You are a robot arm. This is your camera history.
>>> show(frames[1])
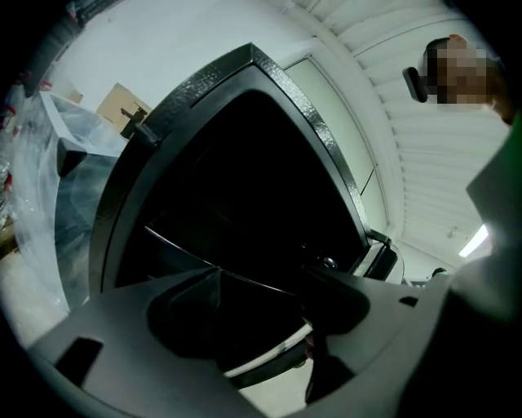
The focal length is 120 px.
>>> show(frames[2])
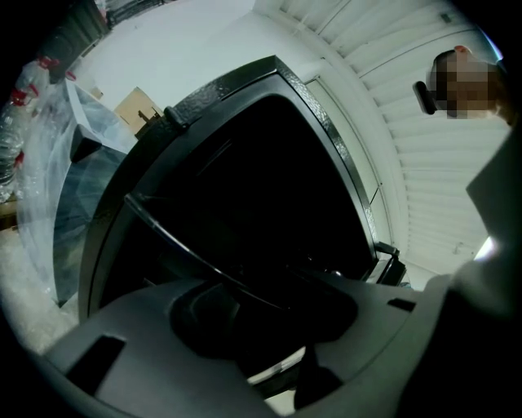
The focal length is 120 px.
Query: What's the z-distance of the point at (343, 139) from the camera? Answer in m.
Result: 1.152 m
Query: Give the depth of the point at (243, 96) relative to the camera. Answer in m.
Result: 0.070 m
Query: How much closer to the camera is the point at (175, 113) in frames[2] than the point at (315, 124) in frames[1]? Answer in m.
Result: 0.036 m
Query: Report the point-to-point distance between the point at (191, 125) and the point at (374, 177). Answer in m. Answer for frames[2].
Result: 2.199 m
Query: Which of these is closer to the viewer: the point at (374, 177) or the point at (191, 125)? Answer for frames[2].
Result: The point at (191, 125)
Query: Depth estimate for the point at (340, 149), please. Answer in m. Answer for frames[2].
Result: 0.107 m
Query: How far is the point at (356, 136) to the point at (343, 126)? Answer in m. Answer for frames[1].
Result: 0.308 m
